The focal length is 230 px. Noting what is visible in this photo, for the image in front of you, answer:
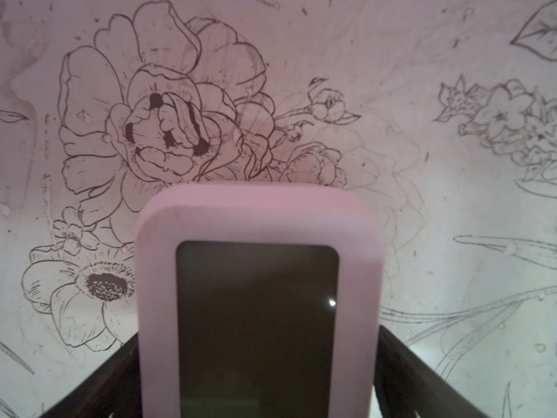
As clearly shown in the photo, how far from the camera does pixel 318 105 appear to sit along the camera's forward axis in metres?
0.104

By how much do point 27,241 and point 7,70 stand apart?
8.0 centimetres

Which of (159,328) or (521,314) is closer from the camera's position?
(159,328)

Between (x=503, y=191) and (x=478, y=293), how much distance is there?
0.045m

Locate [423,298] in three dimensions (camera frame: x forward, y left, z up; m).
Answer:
(0.116, -0.069, -0.040)

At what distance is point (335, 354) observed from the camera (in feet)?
0.231

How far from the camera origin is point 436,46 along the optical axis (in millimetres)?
100

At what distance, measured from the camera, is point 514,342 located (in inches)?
4.66

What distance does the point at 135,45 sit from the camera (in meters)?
0.102

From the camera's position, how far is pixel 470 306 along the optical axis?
11.6 centimetres

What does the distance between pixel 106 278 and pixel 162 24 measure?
0.393ft

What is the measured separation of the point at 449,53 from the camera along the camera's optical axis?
0.328ft

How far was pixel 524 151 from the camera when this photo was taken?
10.5 cm

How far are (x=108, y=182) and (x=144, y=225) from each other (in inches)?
2.82

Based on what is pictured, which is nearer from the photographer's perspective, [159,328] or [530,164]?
[159,328]

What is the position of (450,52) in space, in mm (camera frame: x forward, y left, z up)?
(100, -71, 61)
